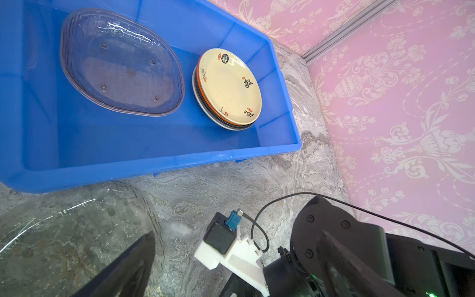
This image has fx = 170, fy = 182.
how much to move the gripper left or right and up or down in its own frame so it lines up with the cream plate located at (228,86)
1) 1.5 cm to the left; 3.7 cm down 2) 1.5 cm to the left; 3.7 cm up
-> 2)
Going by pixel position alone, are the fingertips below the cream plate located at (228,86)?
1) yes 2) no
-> 1)
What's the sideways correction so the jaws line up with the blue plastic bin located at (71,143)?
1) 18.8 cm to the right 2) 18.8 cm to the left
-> 2)
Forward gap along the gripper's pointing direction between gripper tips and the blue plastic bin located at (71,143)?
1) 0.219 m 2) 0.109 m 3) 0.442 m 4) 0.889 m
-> 2)
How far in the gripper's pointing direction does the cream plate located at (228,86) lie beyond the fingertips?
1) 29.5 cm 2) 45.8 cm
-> 1)
